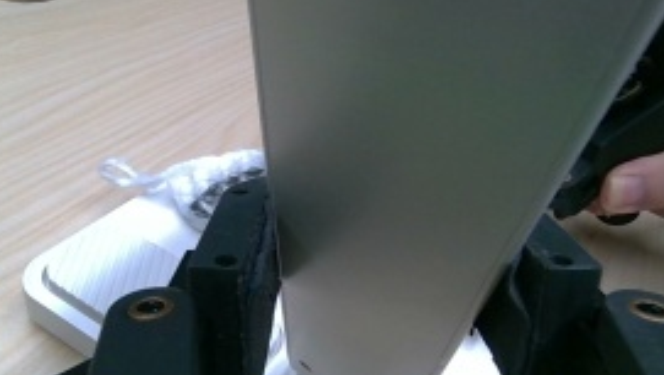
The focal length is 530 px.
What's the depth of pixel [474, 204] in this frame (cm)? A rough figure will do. 7 centimetres
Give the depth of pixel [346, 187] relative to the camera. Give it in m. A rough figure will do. 0.08 metres
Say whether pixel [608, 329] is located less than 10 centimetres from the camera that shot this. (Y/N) Y
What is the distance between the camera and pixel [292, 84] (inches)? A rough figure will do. 3 inches
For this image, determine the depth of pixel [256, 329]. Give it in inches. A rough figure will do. 3 inches
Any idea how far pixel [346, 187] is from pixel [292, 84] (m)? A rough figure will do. 0.02 metres
